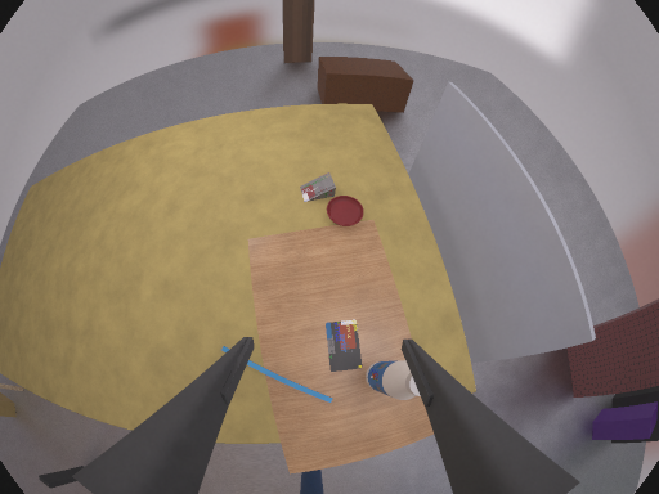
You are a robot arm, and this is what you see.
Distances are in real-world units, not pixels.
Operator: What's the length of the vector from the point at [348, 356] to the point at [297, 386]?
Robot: Approximately 9.7 cm
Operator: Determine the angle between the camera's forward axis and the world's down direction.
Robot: Approximately 27°
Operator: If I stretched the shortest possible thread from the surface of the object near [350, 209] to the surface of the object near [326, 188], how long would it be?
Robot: Approximately 1.1 cm
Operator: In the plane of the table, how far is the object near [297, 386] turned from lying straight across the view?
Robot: Approximately 23°
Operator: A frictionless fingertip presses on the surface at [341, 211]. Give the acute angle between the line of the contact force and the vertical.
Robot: Approximately 0°
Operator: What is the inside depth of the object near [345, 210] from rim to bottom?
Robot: Approximately 0.9 cm
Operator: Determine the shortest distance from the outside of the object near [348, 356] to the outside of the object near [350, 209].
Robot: Approximately 18.3 cm
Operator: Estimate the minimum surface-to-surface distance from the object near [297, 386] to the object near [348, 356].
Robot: Approximately 4.1 cm
